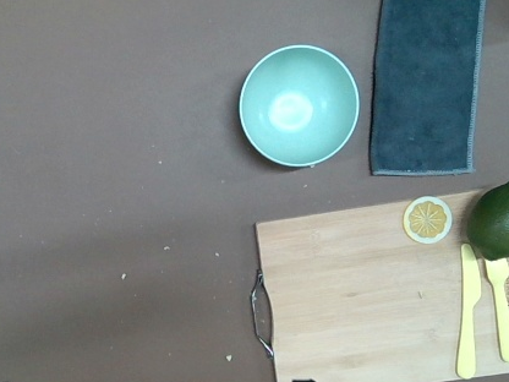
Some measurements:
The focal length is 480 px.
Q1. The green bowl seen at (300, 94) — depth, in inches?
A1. Around 22.2 inches

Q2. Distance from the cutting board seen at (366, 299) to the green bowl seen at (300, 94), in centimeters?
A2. Around 26.5 centimeters

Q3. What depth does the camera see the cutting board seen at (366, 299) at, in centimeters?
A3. Around 58.9 centimeters

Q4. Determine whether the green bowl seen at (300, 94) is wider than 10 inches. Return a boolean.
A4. False

